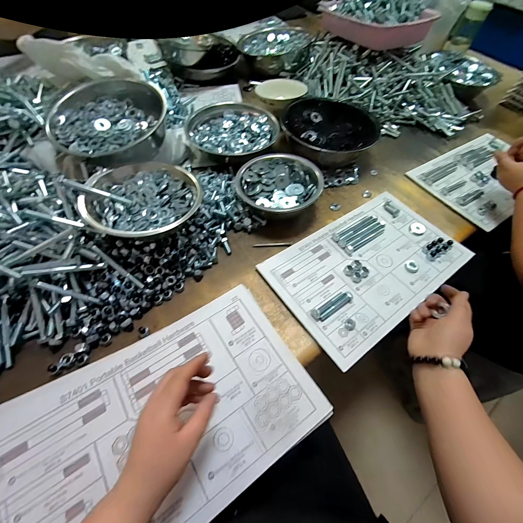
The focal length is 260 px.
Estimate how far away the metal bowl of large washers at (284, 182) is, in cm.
55.1
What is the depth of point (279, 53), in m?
0.85
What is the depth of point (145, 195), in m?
0.41
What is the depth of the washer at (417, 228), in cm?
55.1
